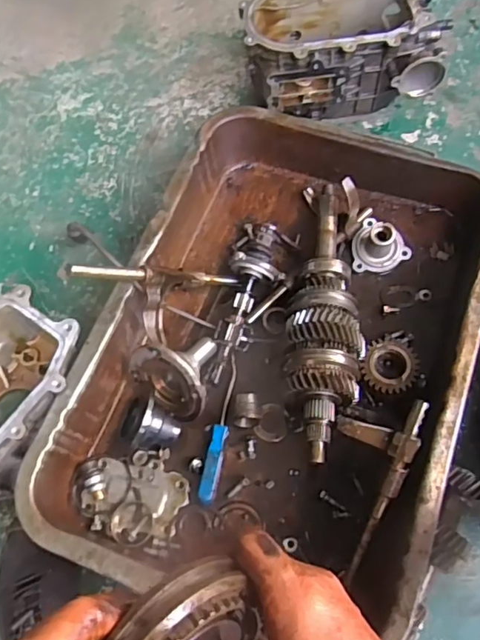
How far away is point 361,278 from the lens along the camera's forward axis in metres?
0.78

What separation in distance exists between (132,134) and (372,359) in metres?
0.54

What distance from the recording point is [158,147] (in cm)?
88.6

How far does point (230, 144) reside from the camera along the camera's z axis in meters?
0.79

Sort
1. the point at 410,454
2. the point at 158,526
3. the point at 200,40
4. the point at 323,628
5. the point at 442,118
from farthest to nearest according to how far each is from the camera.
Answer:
the point at 200,40, the point at 442,118, the point at 158,526, the point at 410,454, the point at 323,628

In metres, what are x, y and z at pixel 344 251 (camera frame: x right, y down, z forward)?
(0.151, -0.099, 0.778)

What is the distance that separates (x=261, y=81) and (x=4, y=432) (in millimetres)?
604

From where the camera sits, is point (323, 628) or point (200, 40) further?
point (200, 40)

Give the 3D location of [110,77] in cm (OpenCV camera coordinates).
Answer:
(-22.6, -42.6, 95.6)

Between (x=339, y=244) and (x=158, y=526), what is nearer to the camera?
(x=158, y=526)

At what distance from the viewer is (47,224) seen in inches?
33.50

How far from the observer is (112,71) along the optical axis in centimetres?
95.9

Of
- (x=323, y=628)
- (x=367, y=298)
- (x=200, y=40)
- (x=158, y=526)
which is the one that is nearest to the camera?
(x=323, y=628)

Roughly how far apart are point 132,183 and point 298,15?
363 millimetres

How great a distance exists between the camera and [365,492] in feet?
2.12

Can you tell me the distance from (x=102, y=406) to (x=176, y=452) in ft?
0.37

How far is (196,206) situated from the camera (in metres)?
0.79

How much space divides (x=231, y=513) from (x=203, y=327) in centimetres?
24.2

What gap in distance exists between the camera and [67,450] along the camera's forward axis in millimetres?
649

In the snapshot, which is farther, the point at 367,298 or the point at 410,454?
the point at 367,298

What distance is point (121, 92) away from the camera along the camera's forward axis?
94.3 cm

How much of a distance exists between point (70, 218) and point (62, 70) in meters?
0.31

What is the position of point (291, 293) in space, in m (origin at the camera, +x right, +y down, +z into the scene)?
(0.069, -0.035, 0.715)
